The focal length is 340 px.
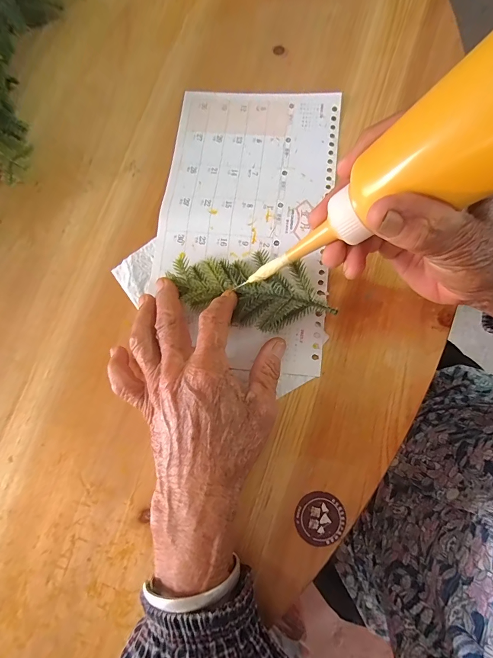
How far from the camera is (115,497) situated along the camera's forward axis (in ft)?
0.798

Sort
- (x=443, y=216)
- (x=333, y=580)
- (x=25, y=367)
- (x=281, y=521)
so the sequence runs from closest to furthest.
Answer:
1. (x=443, y=216)
2. (x=281, y=521)
3. (x=25, y=367)
4. (x=333, y=580)

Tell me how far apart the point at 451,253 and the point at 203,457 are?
174 mm

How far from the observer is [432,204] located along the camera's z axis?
0.515ft

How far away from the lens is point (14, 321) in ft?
0.966

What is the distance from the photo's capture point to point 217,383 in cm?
20.9

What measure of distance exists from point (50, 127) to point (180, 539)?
14.50 inches

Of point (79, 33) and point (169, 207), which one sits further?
point (79, 33)

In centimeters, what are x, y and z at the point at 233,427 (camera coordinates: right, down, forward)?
(-0.7, 6.1, 20.4)

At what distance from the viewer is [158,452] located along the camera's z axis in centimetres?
21.7

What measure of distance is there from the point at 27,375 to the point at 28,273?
8.7 centimetres

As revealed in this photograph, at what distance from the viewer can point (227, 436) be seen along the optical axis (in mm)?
201

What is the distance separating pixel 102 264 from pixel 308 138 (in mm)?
205

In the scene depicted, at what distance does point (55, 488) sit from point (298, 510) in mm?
176

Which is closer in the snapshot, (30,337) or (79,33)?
(30,337)

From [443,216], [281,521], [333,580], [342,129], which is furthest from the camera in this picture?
[333,580]

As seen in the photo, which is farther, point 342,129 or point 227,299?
point 342,129

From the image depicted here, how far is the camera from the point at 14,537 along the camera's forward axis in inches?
9.53

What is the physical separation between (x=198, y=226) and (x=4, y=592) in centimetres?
29.8

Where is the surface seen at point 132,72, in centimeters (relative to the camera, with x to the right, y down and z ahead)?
(-10.5, -23.9, 36.6)

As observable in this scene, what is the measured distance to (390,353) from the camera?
0.810ft

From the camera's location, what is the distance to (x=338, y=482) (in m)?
0.223

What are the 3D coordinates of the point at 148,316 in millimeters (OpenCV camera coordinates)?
(-69, -6, 258)
